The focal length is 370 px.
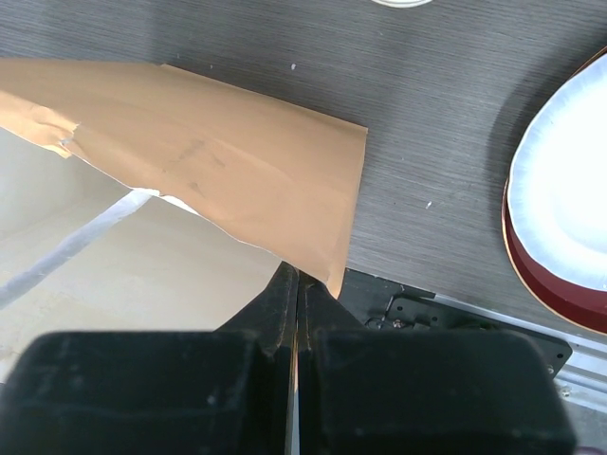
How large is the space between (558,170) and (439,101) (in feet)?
0.373

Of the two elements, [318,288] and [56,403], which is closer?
[56,403]

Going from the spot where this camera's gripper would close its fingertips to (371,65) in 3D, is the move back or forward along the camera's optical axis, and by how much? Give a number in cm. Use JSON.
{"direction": "forward", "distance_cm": 18.0}

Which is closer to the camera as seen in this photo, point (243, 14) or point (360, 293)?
point (243, 14)

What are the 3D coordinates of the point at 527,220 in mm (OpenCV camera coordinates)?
(192, -6, 317)

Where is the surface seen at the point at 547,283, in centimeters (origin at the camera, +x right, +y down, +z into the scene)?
(23.9, 5.6, 36.2)

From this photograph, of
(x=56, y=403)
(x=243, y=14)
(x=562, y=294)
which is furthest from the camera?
(x=562, y=294)

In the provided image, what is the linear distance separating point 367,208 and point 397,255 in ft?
0.208

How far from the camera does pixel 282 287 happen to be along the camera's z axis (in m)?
0.111

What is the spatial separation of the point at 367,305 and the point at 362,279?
3.6cm

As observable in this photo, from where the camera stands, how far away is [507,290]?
15.46 inches

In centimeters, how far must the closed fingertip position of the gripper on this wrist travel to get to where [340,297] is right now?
29.6

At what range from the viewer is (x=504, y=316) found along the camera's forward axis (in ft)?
1.339

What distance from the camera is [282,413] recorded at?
0.209ft

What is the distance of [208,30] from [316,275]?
0.311 metres

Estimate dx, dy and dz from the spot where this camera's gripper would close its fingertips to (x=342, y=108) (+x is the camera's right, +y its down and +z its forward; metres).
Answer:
(0.038, -0.130, 0.199)

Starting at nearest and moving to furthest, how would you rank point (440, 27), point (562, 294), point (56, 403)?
point (56, 403) < point (440, 27) < point (562, 294)

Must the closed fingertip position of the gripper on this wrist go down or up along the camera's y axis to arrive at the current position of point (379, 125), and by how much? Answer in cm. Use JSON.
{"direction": "up", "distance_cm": 11.4}

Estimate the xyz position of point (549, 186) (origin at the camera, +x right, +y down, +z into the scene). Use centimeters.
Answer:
(20.6, -3.4, 31.0)

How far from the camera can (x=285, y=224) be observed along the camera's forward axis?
141 mm

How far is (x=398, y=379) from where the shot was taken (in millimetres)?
32

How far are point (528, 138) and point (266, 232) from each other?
256 mm

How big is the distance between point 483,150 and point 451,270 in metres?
0.130

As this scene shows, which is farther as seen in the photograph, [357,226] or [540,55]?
[357,226]

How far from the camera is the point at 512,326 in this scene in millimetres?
406

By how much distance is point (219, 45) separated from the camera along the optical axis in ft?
1.137

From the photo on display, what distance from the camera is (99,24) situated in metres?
0.360
